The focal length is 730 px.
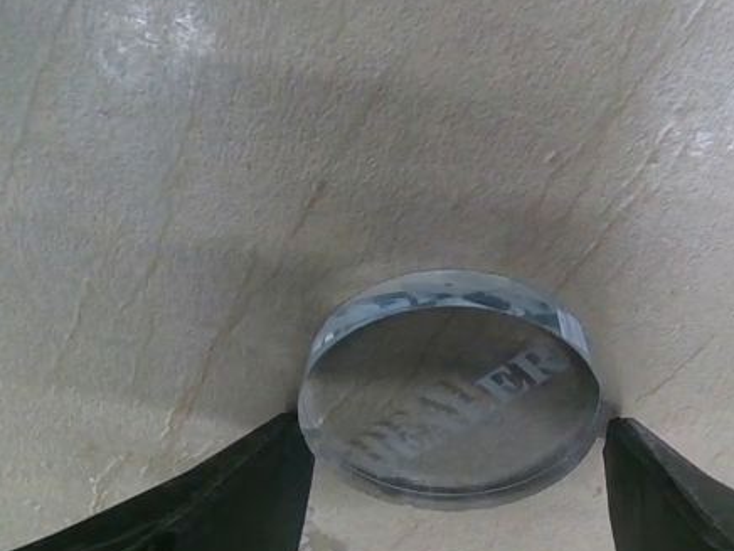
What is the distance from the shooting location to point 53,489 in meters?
0.17

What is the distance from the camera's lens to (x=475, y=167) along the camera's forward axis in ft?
0.37

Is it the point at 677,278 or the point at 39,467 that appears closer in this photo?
the point at 677,278

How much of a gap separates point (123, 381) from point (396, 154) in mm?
74

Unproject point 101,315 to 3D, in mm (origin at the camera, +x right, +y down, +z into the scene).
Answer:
(-47, 7, 140)

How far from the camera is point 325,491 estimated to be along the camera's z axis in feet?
0.55

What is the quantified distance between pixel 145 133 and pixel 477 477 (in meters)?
0.09

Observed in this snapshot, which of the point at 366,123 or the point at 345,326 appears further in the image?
the point at 345,326

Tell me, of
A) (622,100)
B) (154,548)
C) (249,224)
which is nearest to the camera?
(154,548)

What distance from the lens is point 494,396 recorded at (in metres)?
0.14

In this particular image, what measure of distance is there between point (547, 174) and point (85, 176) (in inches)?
2.84

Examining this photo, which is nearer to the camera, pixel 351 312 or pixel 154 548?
pixel 154 548

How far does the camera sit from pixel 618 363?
0.14 meters

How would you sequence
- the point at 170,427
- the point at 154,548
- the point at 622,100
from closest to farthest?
the point at 154,548 < the point at 622,100 < the point at 170,427

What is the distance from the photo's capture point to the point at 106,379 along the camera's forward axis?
0.491 feet

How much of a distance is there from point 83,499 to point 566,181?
13.1 centimetres

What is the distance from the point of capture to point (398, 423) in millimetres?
144

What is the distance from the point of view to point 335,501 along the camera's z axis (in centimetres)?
16.9

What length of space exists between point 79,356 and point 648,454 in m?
0.10

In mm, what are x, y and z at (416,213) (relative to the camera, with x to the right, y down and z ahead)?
(9, -10, 120)

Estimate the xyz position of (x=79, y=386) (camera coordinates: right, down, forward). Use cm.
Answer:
(-5.5, 2.2, 15.2)

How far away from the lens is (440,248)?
0.405ft
